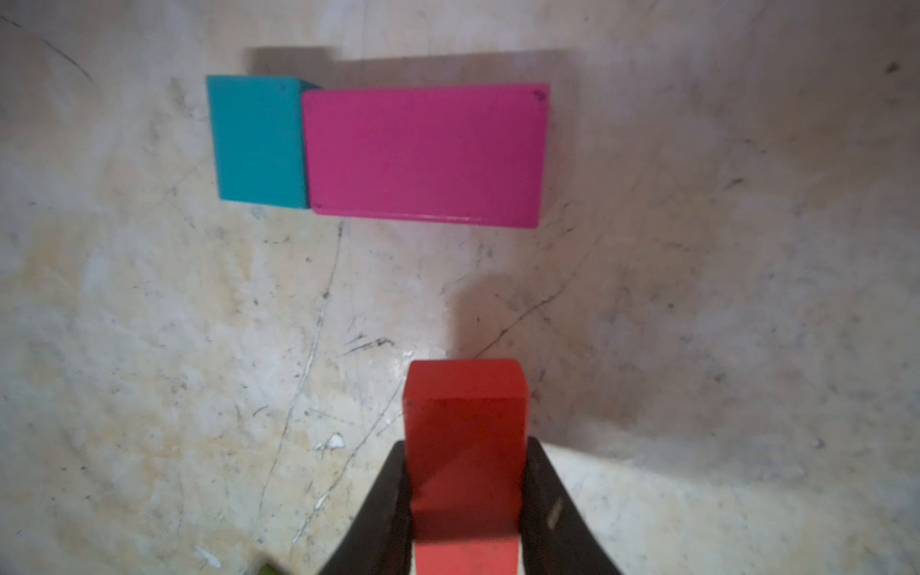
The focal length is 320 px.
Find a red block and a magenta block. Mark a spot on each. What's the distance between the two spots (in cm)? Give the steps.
Red block: at (465, 400), depth ≈ 8.0 cm
Magenta block: at (429, 154), depth ≈ 7.9 cm
Offset in the image plane ≈ 5.7 cm
Depth offset = 8.0 − 7.9 = 0.1 cm
Straight-line distance = √(offset in the image plane² + depth offset²) = √(5.7² + 0.1²) = 5.7 cm
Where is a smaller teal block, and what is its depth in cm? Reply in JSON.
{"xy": [257, 116], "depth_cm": 8.8}
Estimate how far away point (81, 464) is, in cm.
17.5
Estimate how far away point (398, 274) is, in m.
0.105
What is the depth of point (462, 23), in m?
0.084
